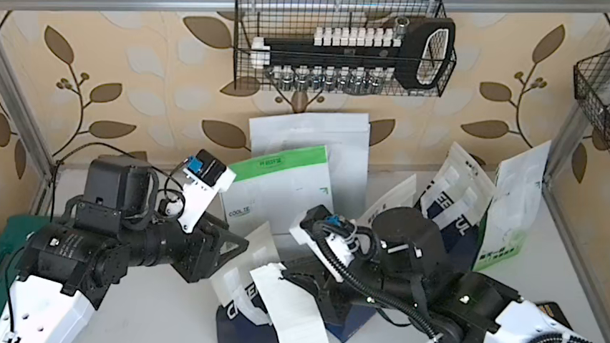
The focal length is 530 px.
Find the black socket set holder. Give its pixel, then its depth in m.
(416, 53), 0.850 m
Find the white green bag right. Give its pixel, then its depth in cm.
(513, 209), 93.5 cm
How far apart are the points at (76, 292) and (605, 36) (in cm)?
105.9
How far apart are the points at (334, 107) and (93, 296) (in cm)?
78.8
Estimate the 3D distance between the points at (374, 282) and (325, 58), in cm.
42.1
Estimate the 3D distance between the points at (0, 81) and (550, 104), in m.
1.124
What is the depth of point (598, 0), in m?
0.924
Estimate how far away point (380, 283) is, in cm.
62.1
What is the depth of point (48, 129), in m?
1.198
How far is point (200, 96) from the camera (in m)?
1.106
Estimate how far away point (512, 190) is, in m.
0.929
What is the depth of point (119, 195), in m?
0.535
